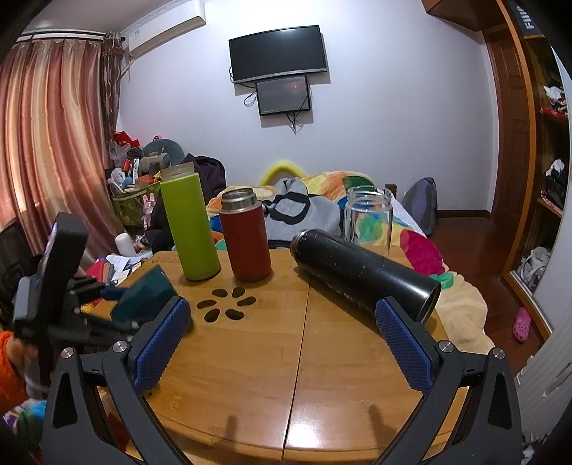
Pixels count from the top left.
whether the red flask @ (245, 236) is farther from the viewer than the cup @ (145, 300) Yep
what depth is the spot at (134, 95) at From the lens, the spot at (134, 95) is about 61.0 in away.
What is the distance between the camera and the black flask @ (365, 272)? The black flask @ (365, 272) has a depth from the camera of 8.4 in.
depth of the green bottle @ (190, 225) Looking through the camera, the green bottle @ (190, 225) is about 12.0 in away.
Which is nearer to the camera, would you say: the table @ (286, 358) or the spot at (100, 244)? Out of the table @ (286, 358) and the spot at (100, 244), closest to the camera is the table @ (286, 358).
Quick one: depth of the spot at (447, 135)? The camera is separated from the spot at (447, 135) by 54.2 in.
